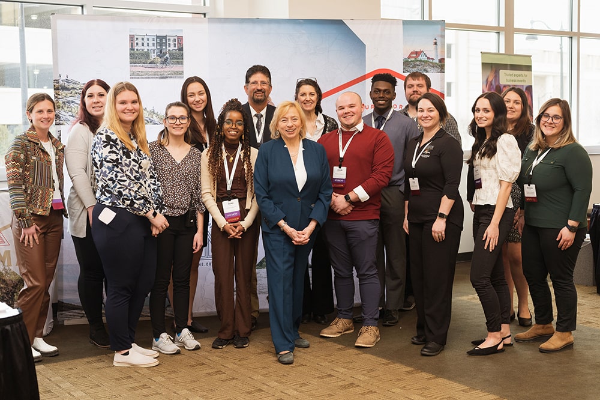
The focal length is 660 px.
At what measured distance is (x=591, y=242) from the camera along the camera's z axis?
6.18 m

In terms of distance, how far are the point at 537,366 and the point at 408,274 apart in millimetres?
1746

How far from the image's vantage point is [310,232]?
402cm

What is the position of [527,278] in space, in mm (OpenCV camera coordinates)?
(1467, 509, 4246)

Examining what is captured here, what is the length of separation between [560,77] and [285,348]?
6.65 m

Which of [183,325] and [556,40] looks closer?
[183,325]

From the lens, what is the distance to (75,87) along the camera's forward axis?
189 inches

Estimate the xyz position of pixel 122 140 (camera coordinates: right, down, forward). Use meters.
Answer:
(-0.98, -0.33, 3.64)

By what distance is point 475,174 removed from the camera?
13.2 feet

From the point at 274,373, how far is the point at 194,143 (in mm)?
1629

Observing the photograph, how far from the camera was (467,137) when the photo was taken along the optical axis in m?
7.97

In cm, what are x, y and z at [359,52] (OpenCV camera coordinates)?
(48, -117, 523)

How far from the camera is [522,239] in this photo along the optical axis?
13.8 feet

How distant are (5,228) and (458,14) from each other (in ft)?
18.7

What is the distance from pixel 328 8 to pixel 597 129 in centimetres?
489

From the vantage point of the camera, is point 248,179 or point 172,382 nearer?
point 172,382

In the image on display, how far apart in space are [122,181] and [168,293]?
5.08ft

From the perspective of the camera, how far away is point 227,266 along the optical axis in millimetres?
4195

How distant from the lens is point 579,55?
29.7 feet

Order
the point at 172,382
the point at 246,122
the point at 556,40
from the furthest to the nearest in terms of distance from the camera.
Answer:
the point at 556,40
the point at 246,122
the point at 172,382

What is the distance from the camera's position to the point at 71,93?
4.78 m

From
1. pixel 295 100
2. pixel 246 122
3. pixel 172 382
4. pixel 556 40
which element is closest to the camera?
pixel 172 382

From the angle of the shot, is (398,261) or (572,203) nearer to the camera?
(572,203)
